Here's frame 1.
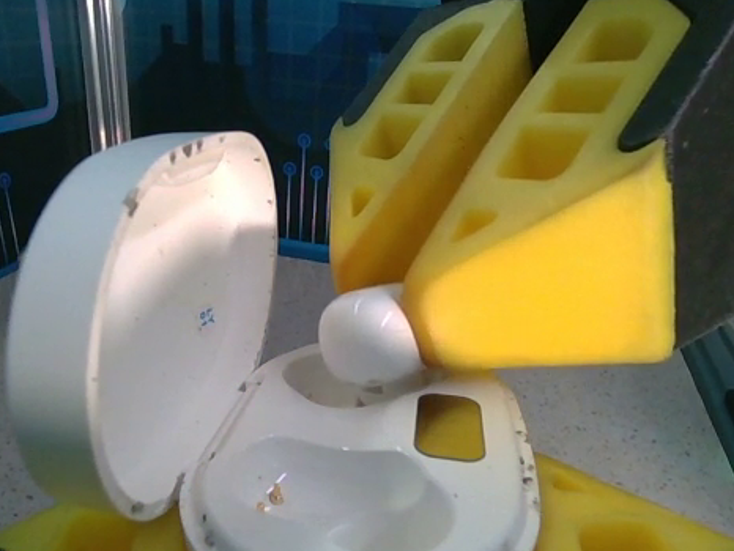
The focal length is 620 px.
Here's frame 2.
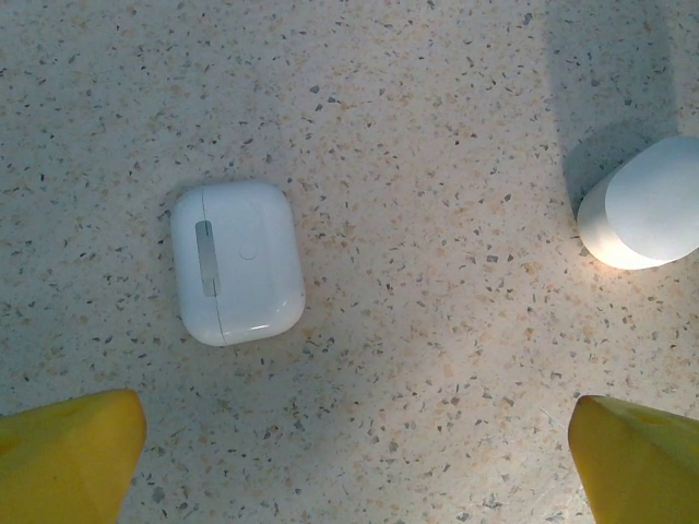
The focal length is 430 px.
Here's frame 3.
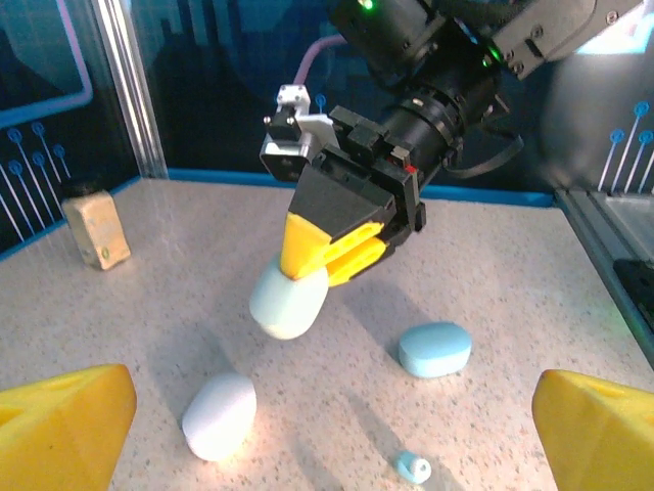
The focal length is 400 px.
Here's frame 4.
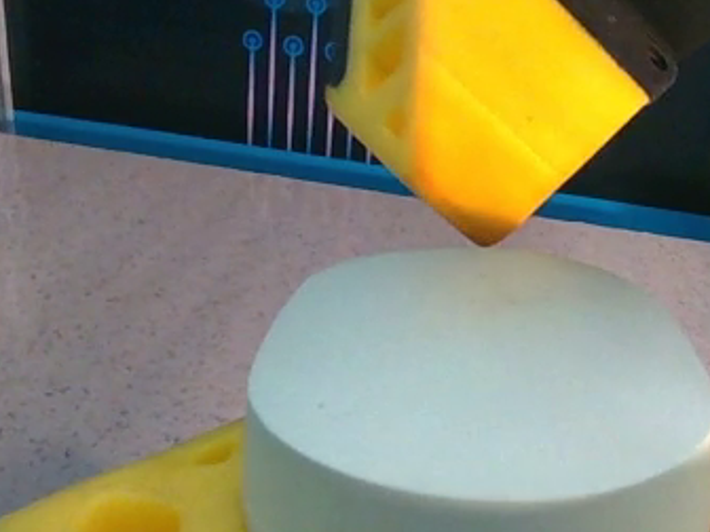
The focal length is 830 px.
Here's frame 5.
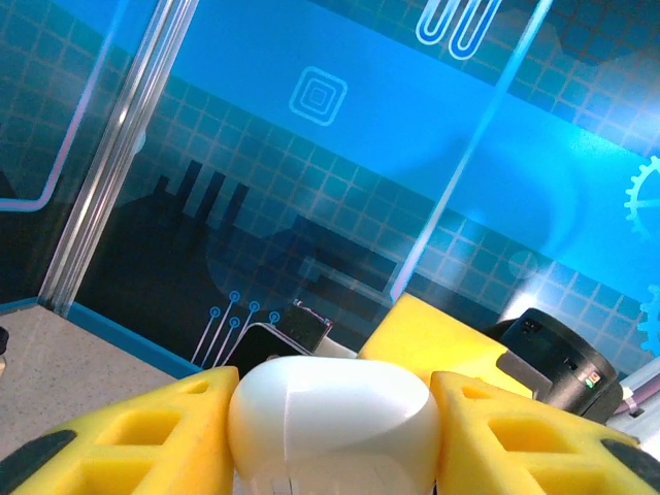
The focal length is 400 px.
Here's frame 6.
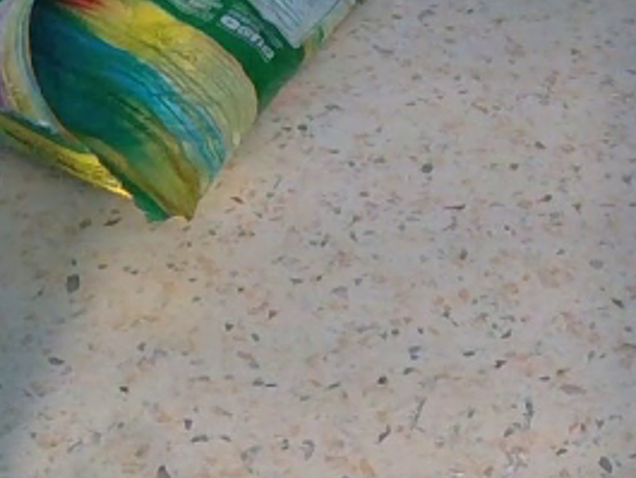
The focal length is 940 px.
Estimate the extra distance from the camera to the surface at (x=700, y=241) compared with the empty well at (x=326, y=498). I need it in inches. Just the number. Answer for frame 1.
0.8
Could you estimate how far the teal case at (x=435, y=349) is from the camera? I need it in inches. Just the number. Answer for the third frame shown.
12.4
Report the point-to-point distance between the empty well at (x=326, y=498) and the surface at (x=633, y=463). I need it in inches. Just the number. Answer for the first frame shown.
17.6
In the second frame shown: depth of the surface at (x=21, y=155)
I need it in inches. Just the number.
6.8
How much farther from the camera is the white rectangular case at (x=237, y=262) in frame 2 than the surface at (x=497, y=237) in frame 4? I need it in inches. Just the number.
1.5
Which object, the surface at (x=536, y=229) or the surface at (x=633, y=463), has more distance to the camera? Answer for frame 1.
surface at (x=633, y=463)
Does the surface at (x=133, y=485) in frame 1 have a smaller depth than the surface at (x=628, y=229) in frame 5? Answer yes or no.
Yes.
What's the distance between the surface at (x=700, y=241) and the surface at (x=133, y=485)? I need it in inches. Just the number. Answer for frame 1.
3.1
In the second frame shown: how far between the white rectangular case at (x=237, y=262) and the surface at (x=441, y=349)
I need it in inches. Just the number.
3.3
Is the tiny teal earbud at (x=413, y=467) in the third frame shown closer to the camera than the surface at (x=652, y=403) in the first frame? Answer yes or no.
Yes.
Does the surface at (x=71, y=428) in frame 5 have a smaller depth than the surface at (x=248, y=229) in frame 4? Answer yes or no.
Yes.
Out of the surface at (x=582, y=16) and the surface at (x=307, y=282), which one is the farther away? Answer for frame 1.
surface at (x=307, y=282)
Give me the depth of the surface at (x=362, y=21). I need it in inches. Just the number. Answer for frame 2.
7.7
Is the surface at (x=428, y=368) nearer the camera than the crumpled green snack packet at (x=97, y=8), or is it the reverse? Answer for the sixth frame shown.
surface at (x=428, y=368)
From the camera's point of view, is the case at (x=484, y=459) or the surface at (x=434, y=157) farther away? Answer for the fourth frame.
surface at (x=434, y=157)
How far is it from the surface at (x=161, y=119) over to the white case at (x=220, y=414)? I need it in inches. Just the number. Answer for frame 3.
25.0
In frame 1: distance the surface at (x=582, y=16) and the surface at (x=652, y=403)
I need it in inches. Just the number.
19.5
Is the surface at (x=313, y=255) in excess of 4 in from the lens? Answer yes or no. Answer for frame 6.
Yes.
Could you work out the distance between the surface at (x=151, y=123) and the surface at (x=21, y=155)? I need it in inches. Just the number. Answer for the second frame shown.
2.1
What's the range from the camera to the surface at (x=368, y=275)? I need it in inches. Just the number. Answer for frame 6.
8.9
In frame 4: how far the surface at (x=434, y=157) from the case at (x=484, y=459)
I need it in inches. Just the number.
2.0
